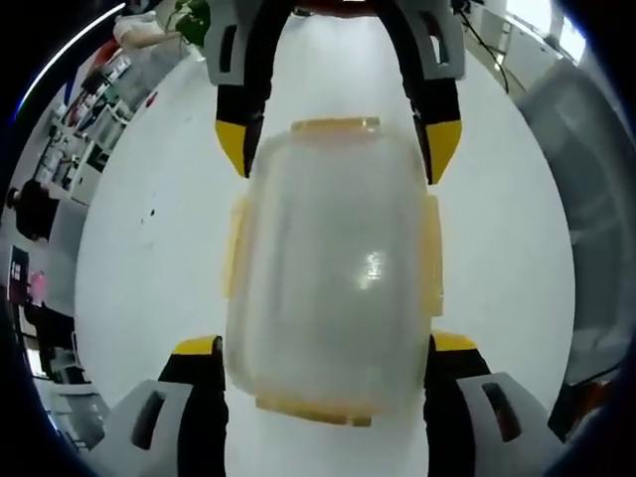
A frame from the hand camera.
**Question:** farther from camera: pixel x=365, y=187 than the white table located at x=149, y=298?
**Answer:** No.

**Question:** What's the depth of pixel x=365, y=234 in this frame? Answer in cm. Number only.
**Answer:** 13.8

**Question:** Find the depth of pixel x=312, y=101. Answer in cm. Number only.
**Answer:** 24.4

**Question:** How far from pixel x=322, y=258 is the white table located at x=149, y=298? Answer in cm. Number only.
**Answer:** 26.6

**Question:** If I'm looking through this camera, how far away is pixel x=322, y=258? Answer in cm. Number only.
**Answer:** 13.8

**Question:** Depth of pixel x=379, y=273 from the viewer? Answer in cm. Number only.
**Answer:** 12.8

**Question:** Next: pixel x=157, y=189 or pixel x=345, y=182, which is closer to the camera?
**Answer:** pixel x=345, y=182

